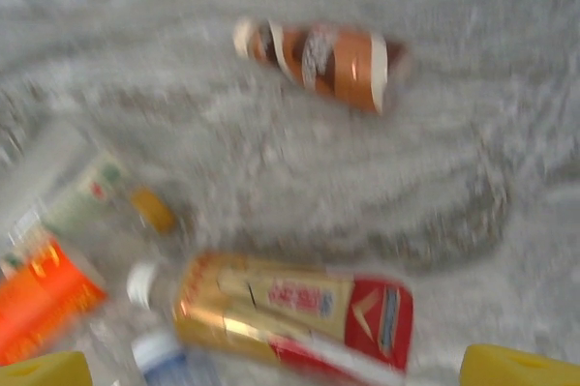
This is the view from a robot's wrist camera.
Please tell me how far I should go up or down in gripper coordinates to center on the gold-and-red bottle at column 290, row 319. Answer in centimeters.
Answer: 6.9 cm down
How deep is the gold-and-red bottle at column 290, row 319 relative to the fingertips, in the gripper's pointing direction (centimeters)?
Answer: 10.1 cm
